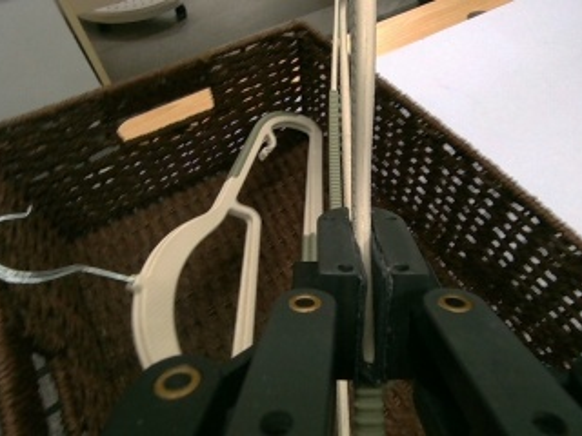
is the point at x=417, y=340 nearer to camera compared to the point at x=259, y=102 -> Yes.
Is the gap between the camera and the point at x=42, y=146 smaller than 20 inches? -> Yes.
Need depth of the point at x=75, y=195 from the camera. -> Approximately 13.0 inches.
